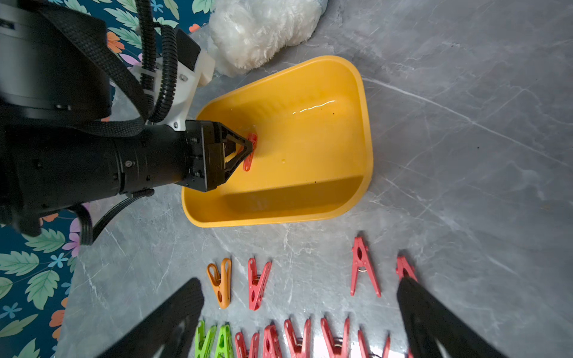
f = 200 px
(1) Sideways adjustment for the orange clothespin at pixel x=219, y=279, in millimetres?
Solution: 108 mm to the left to line up with the orange clothespin at pixel x=219, y=279.
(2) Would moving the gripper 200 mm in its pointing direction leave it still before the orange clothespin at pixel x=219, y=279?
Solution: no
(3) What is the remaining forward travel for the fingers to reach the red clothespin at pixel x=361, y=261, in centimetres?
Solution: 8.7 cm along the approach axis.
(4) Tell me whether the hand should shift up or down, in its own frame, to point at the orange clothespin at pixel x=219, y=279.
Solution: In the gripper's own frame, the vertical direction toward the orange clothespin at pixel x=219, y=279 is down.
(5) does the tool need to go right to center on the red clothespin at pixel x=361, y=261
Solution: yes
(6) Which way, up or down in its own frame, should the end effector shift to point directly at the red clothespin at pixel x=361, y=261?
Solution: For pointing at the red clothespin at pixel x=361, y=261, the required vertical shift in the gripper's own frame is down.
